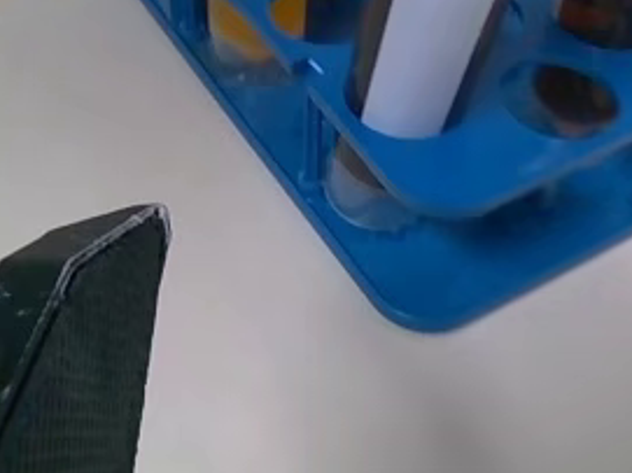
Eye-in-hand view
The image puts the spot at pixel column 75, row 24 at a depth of 29 cm.
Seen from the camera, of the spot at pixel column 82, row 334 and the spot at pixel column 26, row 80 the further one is the spot at pixel column 26, row 80.
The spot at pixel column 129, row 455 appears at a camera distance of 9 cm.
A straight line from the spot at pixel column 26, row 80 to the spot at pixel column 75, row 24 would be 3 cm long.
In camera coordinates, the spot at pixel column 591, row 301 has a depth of 23 cm.
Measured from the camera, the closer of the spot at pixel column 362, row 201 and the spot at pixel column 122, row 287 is the spot at pixel column 122, row 287.
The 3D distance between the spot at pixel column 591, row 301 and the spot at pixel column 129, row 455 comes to 17 cm.
